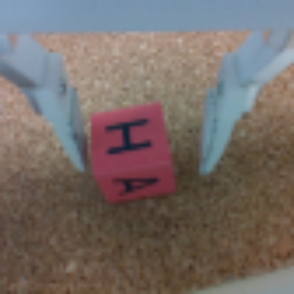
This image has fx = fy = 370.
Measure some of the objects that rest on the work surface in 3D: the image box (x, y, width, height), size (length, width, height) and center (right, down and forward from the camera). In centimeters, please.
red letter cube: [91, 102, 84, 101]; [3.5, 3.3, 3.5]; [-0.6, 0.4, 18.0] cm

